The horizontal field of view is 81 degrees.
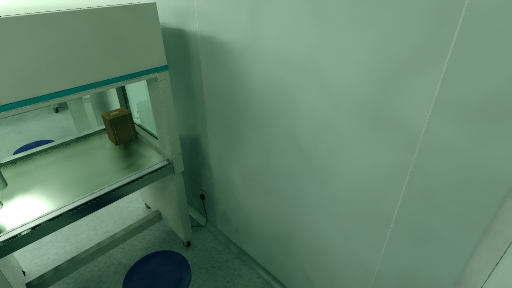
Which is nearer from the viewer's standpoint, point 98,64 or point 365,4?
point 365,4

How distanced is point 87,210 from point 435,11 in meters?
1.616

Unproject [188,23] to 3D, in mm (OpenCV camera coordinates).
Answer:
(-356, -636, 1582)

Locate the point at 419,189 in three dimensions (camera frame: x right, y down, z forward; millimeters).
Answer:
(552, 154, 1013)

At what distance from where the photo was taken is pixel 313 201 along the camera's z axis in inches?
55.71

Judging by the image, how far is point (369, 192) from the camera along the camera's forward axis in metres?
1.165

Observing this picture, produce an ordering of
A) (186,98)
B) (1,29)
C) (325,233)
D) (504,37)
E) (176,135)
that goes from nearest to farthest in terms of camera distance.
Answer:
(504,37), (1,29), (325,233), (176,135), (186,98)

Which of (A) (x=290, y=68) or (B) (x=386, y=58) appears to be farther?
(A) (x=290, y=68)

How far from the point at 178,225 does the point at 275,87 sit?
1292mm

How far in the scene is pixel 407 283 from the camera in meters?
1.202

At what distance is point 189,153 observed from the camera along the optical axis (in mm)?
2166

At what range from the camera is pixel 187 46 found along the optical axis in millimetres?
1669

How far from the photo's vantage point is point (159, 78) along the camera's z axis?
4.837 ft

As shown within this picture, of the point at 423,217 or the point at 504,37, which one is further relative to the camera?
the point at 423,217

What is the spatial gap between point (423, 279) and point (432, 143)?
567 mm

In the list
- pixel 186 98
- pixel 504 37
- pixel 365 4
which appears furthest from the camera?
pixel 186 98

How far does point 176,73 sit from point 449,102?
4.894 feet

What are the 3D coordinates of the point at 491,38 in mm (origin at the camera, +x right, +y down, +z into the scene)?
(574, -257, 731)

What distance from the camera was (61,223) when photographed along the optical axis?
4.599 feet

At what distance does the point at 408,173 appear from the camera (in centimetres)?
101.9

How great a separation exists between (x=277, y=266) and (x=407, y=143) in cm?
124.1

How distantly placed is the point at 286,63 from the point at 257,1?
27.1 cm

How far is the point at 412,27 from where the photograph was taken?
844 mm
